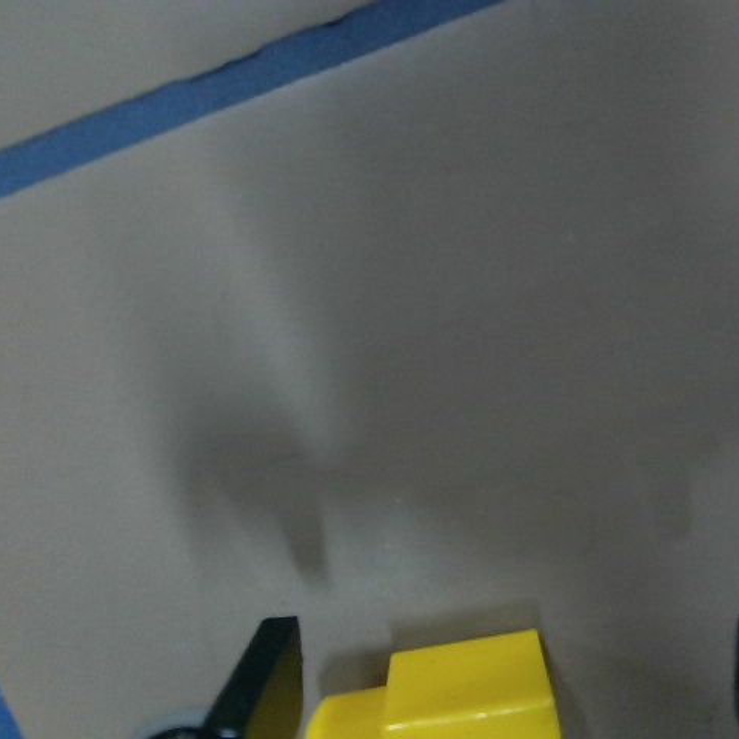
Query: gap between jaw tips and the yellow block near (x=479, y=688) in m? Use a full sentence.
Result: From the end effector fingertips to the yellow block near (x=479, y=688) it is 0.016 metres.
